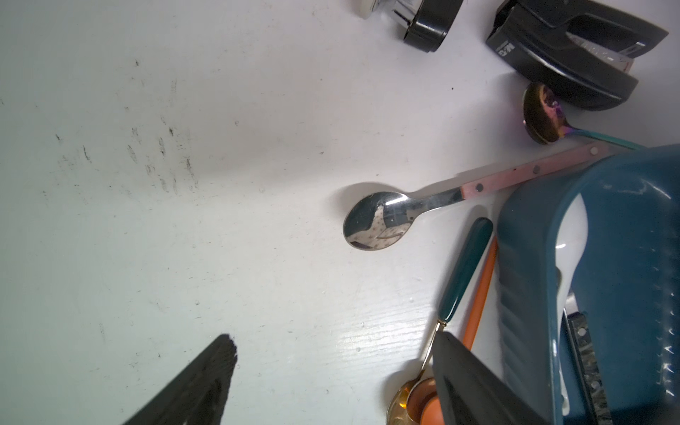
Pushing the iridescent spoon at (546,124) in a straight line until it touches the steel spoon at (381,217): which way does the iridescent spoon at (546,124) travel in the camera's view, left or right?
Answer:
left
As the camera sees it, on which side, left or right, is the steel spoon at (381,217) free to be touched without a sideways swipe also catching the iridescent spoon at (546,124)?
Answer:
left
